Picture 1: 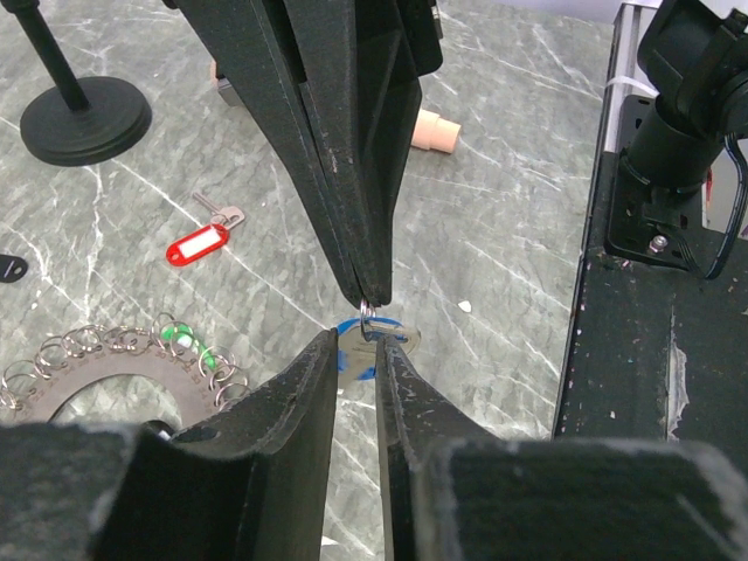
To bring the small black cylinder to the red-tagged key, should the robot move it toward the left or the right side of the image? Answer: Left.
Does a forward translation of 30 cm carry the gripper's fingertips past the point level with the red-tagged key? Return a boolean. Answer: True
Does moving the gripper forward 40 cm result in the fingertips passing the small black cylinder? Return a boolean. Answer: True
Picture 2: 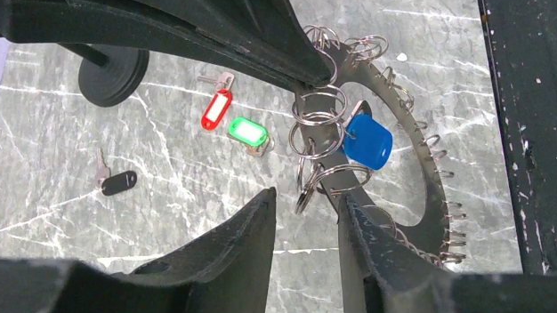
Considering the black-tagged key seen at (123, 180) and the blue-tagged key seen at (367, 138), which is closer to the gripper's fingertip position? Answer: The blue-tagged key.
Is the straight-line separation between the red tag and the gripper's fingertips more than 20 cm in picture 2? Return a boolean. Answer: True
